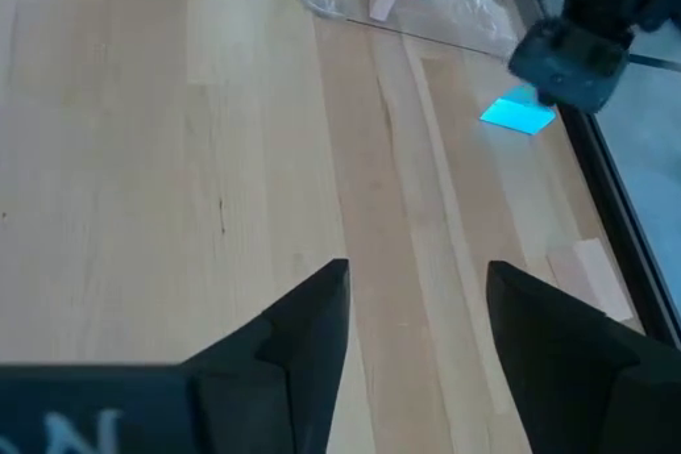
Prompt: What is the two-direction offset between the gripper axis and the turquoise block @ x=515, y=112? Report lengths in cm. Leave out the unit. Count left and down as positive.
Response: [-10.7, -1.3]

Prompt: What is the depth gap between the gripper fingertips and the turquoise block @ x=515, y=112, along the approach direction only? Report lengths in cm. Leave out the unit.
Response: 27.3

